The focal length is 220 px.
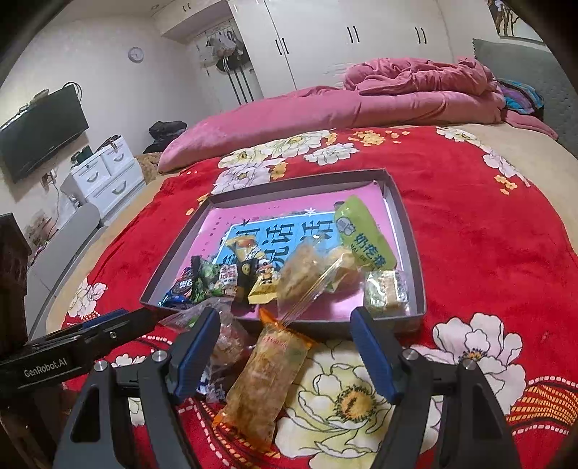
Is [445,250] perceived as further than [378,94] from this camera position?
No

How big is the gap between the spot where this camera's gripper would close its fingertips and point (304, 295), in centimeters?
3.2

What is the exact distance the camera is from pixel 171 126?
5.824 ft

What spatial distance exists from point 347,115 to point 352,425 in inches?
26.51

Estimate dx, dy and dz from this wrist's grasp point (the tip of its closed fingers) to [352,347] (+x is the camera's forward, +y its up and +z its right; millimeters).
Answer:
(31, -39, 52)

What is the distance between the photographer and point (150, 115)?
5.657ft

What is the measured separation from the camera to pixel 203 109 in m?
2.513

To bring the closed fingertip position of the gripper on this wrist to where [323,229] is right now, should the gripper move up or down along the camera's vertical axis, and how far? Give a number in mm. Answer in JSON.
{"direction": "up", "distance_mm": 64}

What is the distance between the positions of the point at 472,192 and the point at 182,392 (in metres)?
0.366

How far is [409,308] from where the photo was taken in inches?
6.31

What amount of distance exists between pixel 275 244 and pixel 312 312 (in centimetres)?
10.8

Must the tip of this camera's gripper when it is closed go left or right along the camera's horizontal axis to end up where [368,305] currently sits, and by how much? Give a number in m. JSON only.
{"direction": "right", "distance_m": 0.061}

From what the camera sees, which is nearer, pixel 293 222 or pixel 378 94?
pixel 293 222

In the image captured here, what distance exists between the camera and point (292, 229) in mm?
284

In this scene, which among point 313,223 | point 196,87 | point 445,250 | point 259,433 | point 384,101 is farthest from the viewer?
point 196,87

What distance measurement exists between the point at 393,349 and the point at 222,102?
368.8cm

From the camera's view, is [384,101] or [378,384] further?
[384,101]

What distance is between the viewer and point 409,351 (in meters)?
0.072

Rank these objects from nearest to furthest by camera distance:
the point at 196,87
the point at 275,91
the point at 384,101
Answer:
the point at 384,101
the point at 275,91
the point at 196,87

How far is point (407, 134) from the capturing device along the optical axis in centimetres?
37.9

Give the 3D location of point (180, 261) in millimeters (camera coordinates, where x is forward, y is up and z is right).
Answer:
(302, -14, -157)

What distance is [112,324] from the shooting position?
10.4 centimetres

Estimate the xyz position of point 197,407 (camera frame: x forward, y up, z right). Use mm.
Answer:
(151, -138, -80)

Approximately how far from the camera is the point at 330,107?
54.6 cm

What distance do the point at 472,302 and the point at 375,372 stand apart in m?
0.137

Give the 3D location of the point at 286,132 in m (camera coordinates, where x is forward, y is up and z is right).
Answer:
(0.567, 0.343, -0.001)

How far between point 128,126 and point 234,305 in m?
2.369
